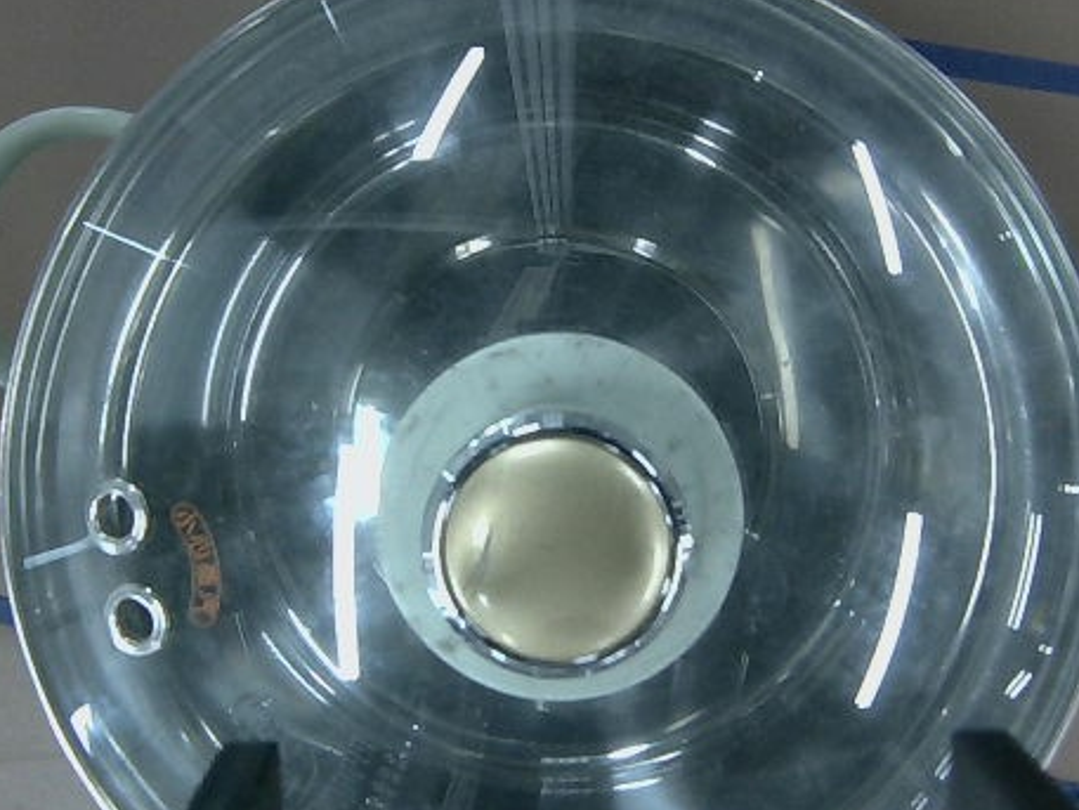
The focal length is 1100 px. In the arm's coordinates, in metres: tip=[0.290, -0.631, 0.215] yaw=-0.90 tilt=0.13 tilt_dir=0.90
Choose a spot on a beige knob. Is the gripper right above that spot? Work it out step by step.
Beige knob: at (558, 549)
Where the gripper would land: (601, 707)
Offset right in the picture ≈ -0.007 m
Offset up in the picture ≈ 0.028 m
Picture right, in the arm's axes = (cos(yaw), sin(yaw)) = (cos(-0.90), sin(-0.90)) = (0.622, -0.783)
Picture up, in the arm's axes = (-sin(yaw), cos(yaw)) = (0.783, 0.622)
Move = offset right * picture right + offset up * picture up = -0.007 * (0.622, -0.783) + 0.028 * (0.783, 0.622) = (0.018, 0.023) m
Goal = tip + move = (0.290, -0.631) + (0.018, 0.023) = (0.308, -0.608) m
Length of the move = sqrt(0.018^2 + 0.023^2) = 0.029 m
Lined up (within 0.02 m)? 0.029 >= 0.02, so no
